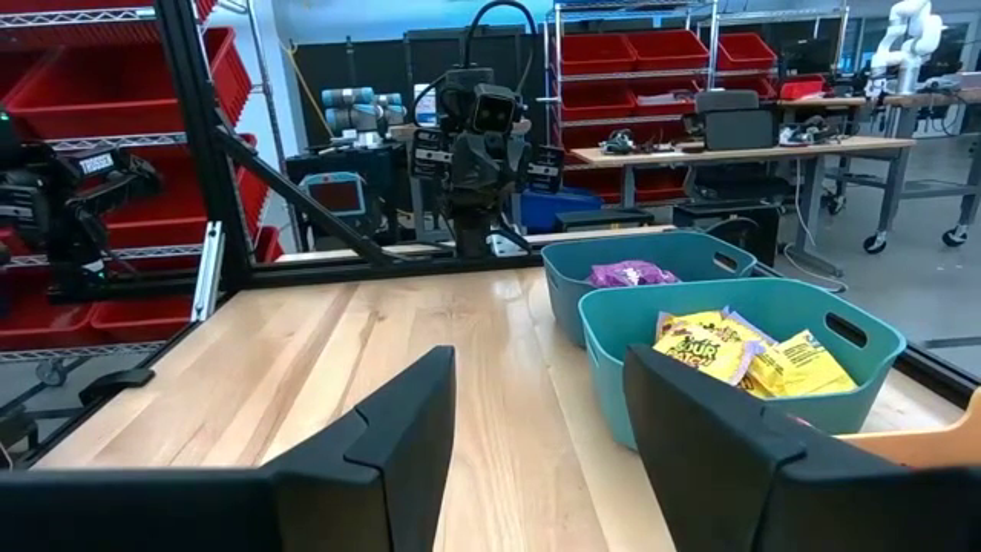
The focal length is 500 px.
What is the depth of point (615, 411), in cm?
35.1
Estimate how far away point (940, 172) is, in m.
4.00
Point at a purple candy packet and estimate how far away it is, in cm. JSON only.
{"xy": [632, 273], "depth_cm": 52.2}
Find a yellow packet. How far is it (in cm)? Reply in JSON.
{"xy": [690, 344], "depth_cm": 39.2}
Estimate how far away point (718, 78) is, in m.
3.64
